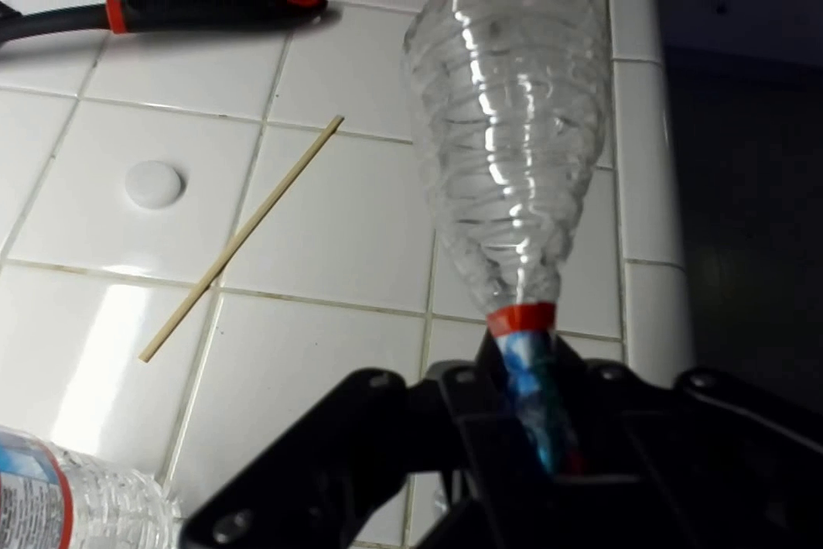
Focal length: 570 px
- Suppose a fan blew on the white cap @ column 153, row 184 from the side that faces the centre of the picture. Which way would it get pushed, right or left? Answer in JSON.
- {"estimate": "left"}
- Which half of the frame is the worse place to drop a tool that must not touch the white cap @ column 153, row 184, left or right? Answer in JSON.
- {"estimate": "left"}
